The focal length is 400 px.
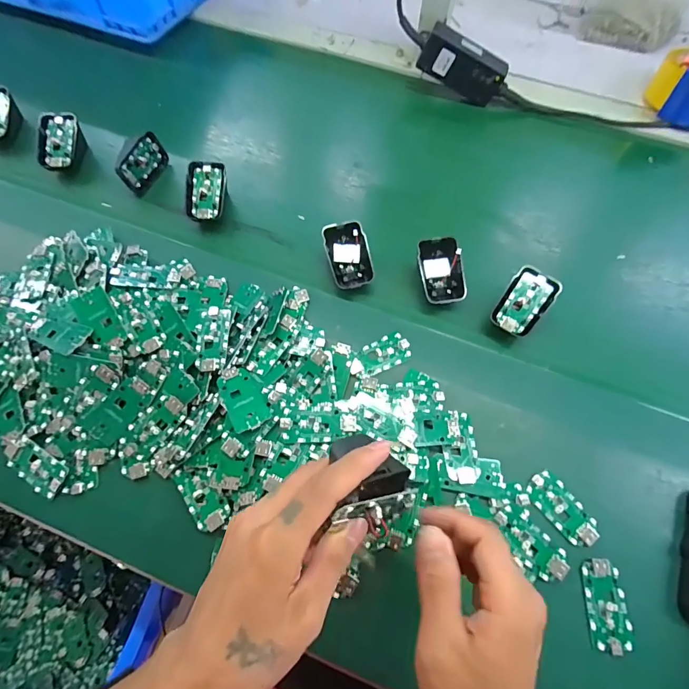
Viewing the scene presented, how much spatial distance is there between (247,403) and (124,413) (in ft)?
0.367

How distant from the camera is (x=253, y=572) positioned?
194 mm

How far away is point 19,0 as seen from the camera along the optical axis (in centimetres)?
61.9

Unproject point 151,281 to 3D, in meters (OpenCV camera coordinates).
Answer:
(-0.195, -0.064, 0.402)

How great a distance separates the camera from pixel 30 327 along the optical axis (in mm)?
378

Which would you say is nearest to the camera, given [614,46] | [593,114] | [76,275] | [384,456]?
[384,456]

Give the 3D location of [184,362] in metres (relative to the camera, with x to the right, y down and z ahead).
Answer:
(-0.149, 0.017, 0.370)

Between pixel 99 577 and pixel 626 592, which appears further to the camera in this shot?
pixel 99 577

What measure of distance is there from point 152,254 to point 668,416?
1.766 ft

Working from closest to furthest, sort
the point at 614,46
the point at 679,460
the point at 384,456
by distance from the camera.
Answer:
the point at 384,456 < the point at 679,460 < the point at 614,46

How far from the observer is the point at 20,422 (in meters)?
0.361

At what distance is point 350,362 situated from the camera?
15.21 inches

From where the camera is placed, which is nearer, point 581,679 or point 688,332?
point 581,679

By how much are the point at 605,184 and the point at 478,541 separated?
61.6 centimetres

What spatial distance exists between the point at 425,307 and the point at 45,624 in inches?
28.16

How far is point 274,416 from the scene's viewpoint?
34.3 cm

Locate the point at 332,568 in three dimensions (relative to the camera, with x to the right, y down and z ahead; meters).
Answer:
(-0.007, 0.124, 0.219)

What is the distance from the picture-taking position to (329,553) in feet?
0.721

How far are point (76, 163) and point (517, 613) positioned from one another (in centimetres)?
64.0

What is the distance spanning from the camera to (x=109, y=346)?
36.5 centimetres

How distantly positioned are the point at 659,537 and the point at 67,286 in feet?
1.977

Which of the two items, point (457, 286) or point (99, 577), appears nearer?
point (457, 286)

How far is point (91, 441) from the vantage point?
0.351m
